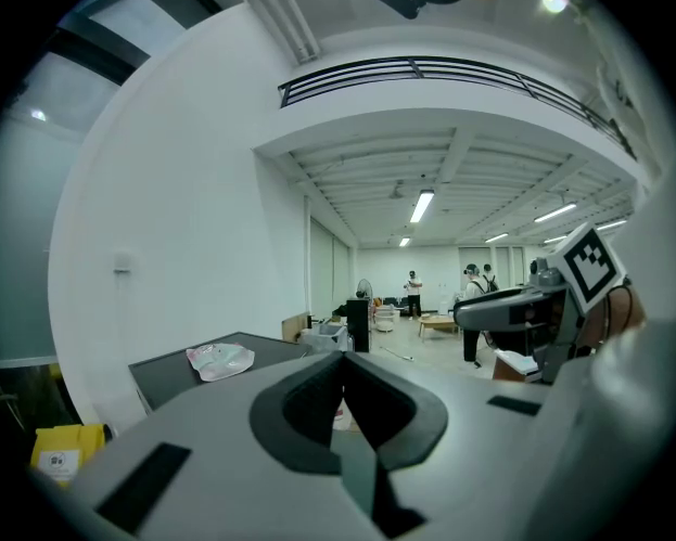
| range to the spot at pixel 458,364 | 202 centimetres |
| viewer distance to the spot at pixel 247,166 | 121 centimetres |
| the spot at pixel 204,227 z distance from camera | 88 centimetres |
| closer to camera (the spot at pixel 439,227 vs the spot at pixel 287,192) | the spot at pixel 287,192 |
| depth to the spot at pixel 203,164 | 80 centimetres |
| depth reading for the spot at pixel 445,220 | 351 centimetres |
